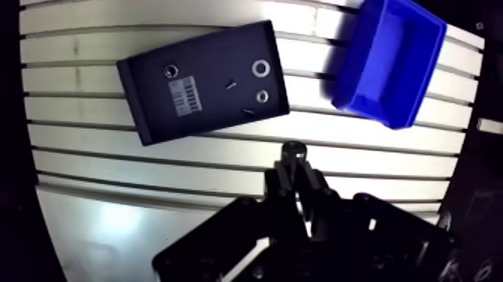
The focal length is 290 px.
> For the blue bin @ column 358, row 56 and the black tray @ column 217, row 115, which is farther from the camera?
The black tray is further.
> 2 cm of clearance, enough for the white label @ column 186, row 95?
No.
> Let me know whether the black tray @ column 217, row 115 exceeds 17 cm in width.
No.
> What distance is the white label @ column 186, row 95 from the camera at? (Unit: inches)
Somewhere near 15.3 in.
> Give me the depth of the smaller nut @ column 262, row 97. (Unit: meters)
About 0.389 m from the camera.
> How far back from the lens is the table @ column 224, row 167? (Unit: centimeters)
44.1 cm or so.
